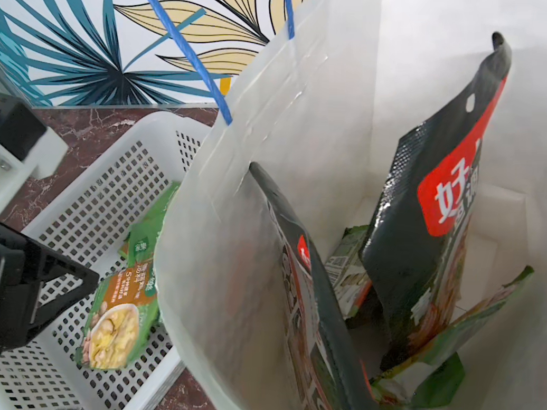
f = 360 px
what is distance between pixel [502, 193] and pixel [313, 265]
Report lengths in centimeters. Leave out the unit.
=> 30.0
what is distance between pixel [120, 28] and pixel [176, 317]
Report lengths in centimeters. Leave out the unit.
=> 60.2
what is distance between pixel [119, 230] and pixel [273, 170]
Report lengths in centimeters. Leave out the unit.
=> 31.9
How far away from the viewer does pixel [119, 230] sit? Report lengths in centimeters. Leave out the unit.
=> 48.6
